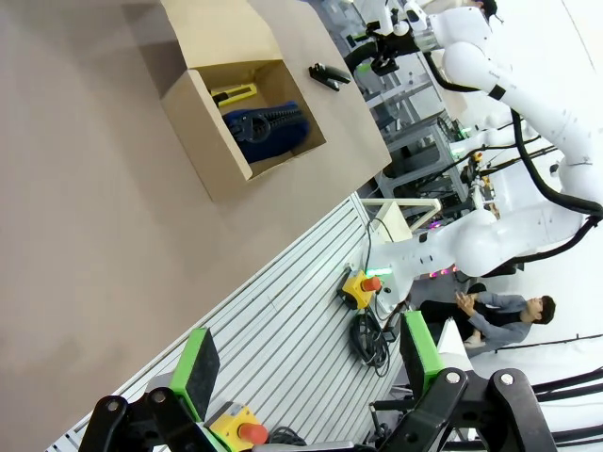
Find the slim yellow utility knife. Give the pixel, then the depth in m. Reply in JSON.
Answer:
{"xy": [236, 92], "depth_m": 0.593}

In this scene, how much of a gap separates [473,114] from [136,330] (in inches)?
134.03

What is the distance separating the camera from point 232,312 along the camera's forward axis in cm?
64.4

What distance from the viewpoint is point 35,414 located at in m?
0.24

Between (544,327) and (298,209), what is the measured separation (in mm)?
2762

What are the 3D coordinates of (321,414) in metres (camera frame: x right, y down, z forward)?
(0.045, 0.442, 0.745)

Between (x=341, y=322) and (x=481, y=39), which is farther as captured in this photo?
(x=341, y=322)

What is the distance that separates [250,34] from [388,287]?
765 millimetres

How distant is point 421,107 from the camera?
3676mm

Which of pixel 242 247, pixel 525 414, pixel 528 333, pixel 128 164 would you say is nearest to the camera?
pixel 525 414

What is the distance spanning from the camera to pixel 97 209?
1.206 ft

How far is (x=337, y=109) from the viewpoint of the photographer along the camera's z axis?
2.856ft

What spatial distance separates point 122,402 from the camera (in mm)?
90

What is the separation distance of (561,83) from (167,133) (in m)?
4.09

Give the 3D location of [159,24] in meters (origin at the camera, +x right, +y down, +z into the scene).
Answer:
(-0.253, -0.366, 0.491)

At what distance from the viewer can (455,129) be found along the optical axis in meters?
2.59

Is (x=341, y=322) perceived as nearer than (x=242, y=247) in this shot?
No

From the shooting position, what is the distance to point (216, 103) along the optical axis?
1.795 feet
